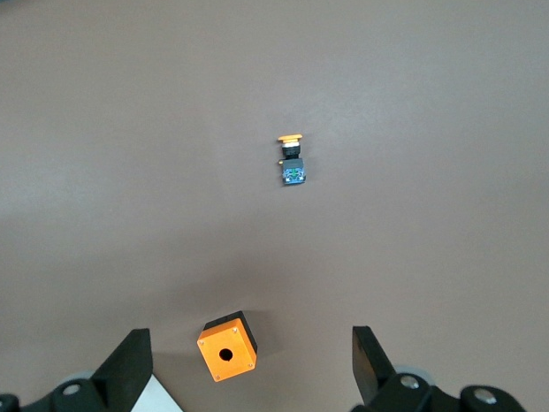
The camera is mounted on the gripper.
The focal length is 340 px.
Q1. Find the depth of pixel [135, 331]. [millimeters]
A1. Looks like 158 mm.

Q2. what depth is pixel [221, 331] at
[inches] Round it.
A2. 21 in.

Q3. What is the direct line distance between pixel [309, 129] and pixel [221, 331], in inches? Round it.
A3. About 14 in apart.

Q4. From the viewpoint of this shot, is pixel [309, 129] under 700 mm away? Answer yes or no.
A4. Yes

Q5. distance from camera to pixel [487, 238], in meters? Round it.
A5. I'd say 0.57 m.

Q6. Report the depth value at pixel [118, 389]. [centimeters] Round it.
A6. 12 cm or so.

